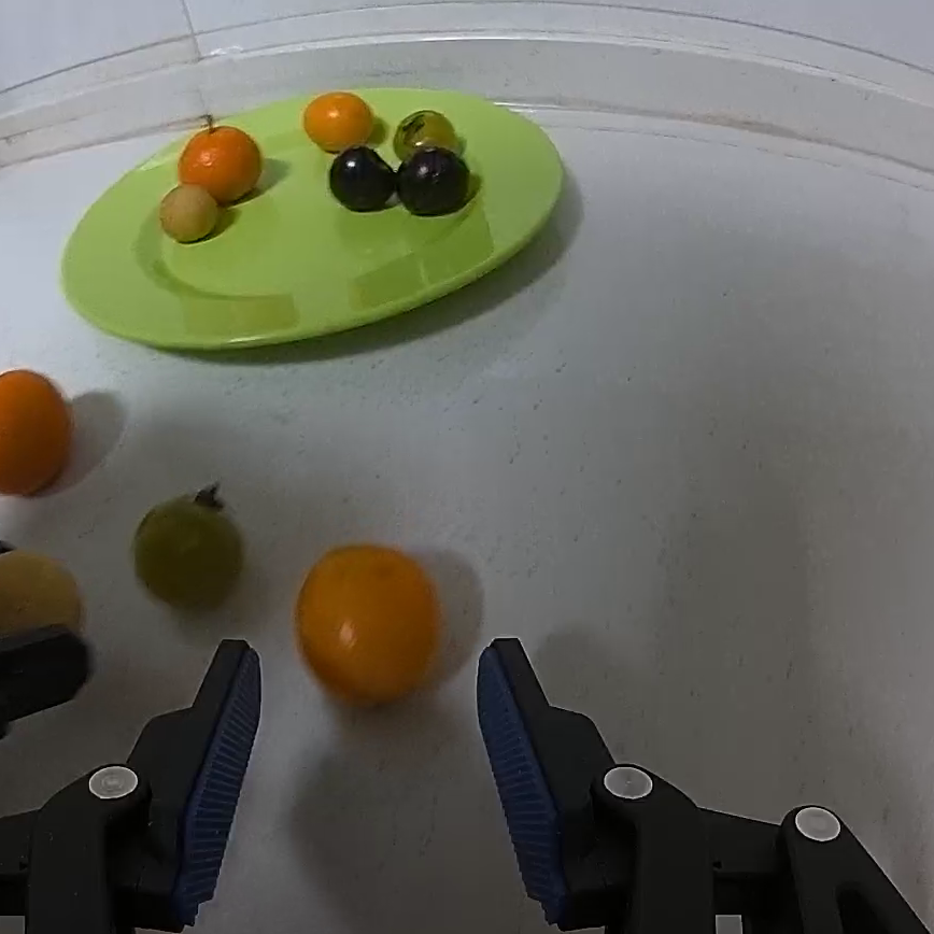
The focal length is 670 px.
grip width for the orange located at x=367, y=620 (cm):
3
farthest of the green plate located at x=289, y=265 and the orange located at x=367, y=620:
green plate
